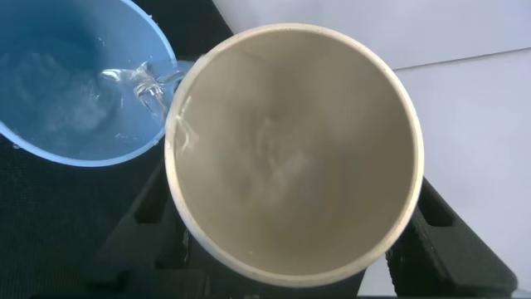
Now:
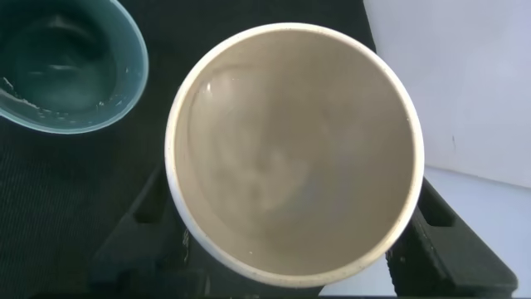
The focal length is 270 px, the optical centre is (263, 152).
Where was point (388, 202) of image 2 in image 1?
on the gripper
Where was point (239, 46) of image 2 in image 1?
moved
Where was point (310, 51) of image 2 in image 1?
moved
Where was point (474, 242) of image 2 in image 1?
on the gripper
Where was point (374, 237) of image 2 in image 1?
on the gripper
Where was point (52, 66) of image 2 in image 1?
out of view
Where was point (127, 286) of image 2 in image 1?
on the gripper
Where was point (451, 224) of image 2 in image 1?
on the gripper
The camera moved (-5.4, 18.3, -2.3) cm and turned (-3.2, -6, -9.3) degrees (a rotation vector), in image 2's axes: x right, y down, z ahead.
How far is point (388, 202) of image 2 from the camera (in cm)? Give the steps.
Same point in image 1: it moves with the camera, so can't triangulate
Depth by eye: about 8.1 cm
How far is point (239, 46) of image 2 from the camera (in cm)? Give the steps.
Same point in image 1: it moved, so can't triangulate
Depth by eye: about 8.3 cm
